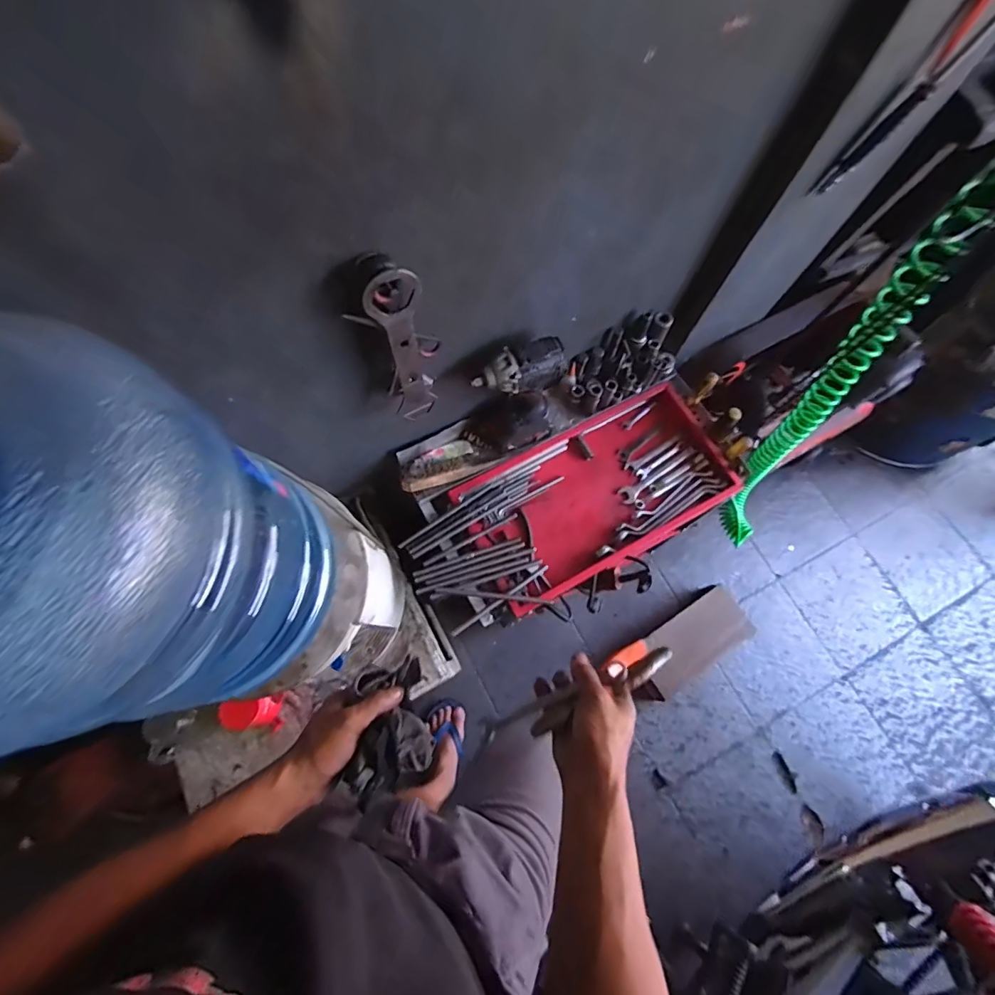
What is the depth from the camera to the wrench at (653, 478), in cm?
91.4
